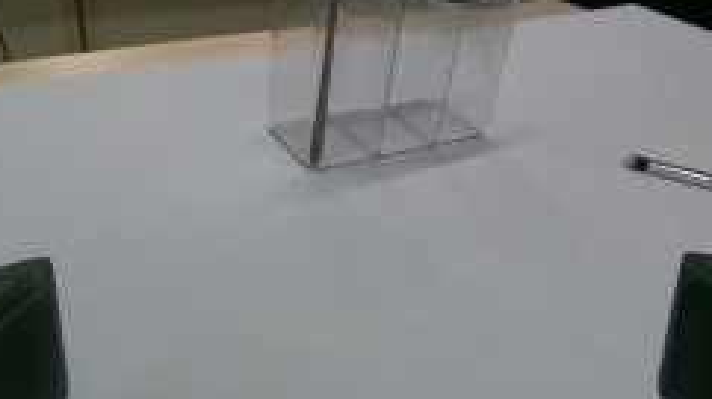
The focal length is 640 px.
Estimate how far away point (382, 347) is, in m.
0.247
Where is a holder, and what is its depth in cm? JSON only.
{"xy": [418, 19], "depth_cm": 32.1}
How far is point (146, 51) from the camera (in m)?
0.534
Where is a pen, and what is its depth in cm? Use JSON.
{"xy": [701, 178], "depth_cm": 36.7}
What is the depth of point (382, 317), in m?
0.260
